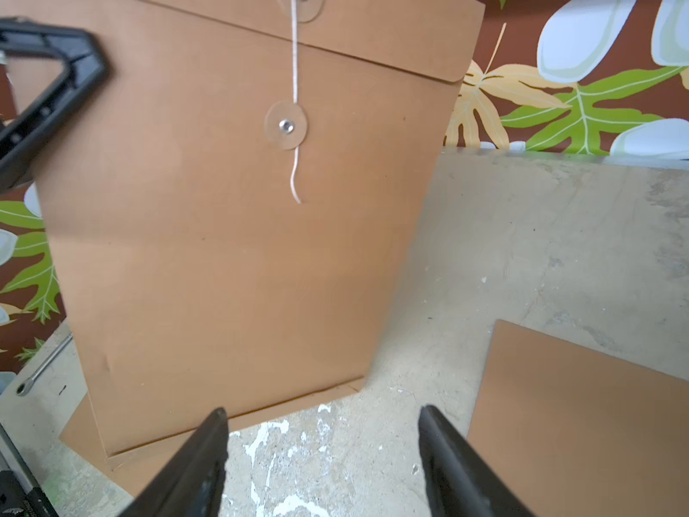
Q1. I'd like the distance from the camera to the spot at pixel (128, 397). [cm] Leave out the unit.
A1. 20.3

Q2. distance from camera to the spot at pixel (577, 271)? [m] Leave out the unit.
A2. 0.380

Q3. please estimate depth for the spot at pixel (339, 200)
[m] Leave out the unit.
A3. 0.203

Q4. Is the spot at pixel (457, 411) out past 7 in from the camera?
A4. yes

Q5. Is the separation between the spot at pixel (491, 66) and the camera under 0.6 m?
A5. yes

